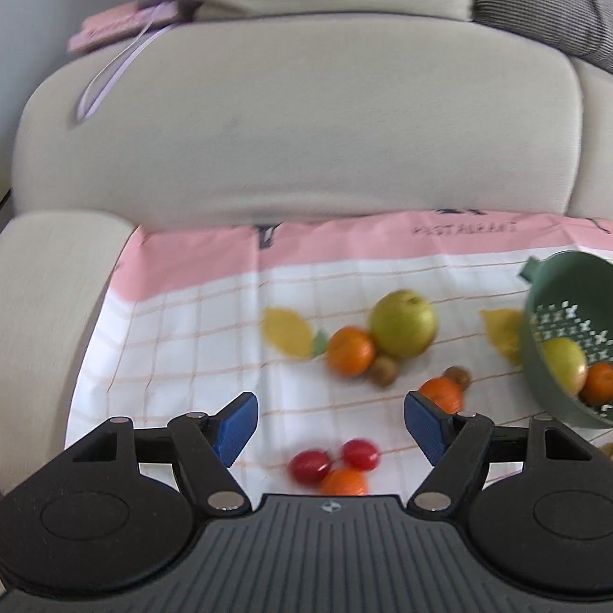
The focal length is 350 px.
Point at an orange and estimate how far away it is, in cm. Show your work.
Position in the image: (351, 352)
Opposite edges: (332, 370), (368, 334)
Size in pixels = √((368 - 332)² + (370 - 334)²) = 51 px
Physical size ≈ 4.5 cm
Depth = focal length · physical size / size in pixels = 350 · 4.5 / 51 = 30.9 cm
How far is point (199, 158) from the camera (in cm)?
41.1
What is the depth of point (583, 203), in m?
0.51
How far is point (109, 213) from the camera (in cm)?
43.9
